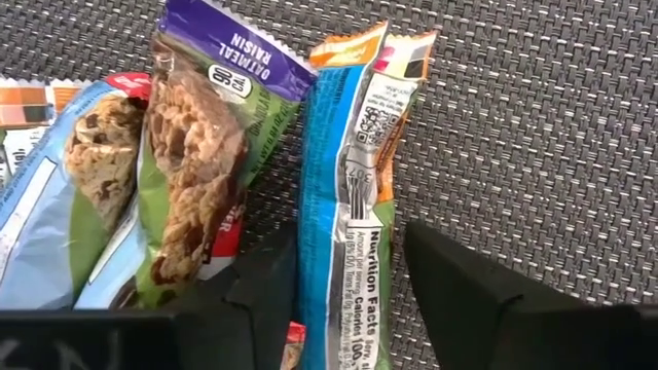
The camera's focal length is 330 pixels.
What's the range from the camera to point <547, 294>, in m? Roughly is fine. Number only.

0.06

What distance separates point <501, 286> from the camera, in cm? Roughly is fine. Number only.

6

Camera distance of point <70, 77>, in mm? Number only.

119

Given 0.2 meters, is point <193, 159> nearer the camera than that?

Yes

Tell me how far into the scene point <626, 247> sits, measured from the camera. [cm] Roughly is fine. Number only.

10

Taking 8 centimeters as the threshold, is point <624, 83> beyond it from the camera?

Yes

